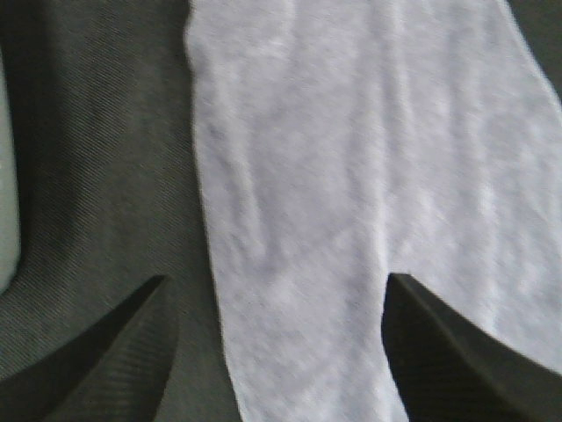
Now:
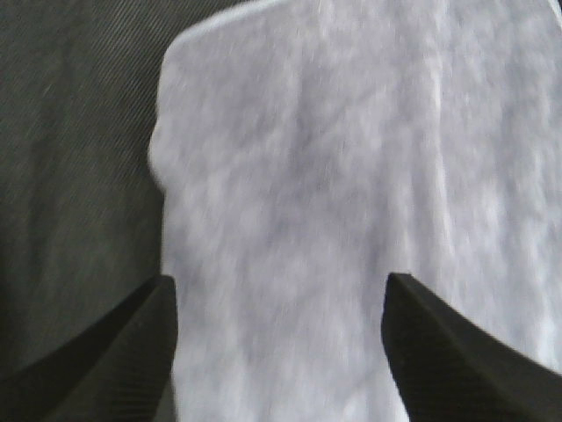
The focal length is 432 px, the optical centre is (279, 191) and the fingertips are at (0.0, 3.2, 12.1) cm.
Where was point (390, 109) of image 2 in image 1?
[363, 29]
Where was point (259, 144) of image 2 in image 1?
[267, 44]
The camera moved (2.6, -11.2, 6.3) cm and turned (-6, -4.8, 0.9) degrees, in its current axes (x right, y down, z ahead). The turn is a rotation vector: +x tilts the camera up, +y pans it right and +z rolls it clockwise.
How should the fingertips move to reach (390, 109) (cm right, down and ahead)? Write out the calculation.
In image 1: (363, 29)
Lens distortion: small
Without the rotation = (363, 29) rotated by (6, 4.8, -0.9) degrees = (403, -31)
Disparity in y = -31 - 109 = -140 px
Pixels from centre = -31 - 191 = -222 px
Depth = (focal length * move down - pixels from centre * move ahead) / disparity = (432 * (-11.2) - (-222) * 6.3) / (-140) = (-4838.4 - (-1398.6)) / (-140) = -3439.8 / (-140) = 24.6 cm
Right of the camera = (x - centre x) * depth / focal length = (390 - 279) * 24.6 / 432 = 6.3 cm
Down from the camera = (y - centre y) * depth / focal length = (109 - 191) * 24.6 / 432 = -4.7 cm
Offset = (right, down, depth) - fingertips = (6.3, -4.7, 24.6) - (0.0, 3.2, 12.1) = (6.3, -7.9, 12.5) cm
Between the fingers? no
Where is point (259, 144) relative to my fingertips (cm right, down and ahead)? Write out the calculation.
In image 1: (267, 44)
Lens distortion: small
Without the rotation = (267, 44) rotated by (6, 4.8, -0.9) degrees = (301, -9)
Disparity in y = -9 - 144 = -153 px
Pixels from centre = -9 - 191 = -200 px
Depth = (focal length * move down - pixels from centre * move ahead) / disparity = (432 * (-11.2) - (-200) * 6.3) / (-153) = (-4838.4 - (-1260)) / (-153) = -3578.4 / (-153) = 23.4 cm
Right of the camera = (x - centre x) * depth / focal length = (259 - 279) * 23.4 / 432 = -1.1 cm
Down from the camera = (y - centre y) * depth / focal length = (144 - 191) * 23.4 / 432 = -2.5 cm
Offset = (right, down, depth) - fingertips = (-1.1, -2.5, 23.4) - (0.0, 3.2, 12.1) = (-1.1, -5.7, 11.3) cm
Between the fingers? no
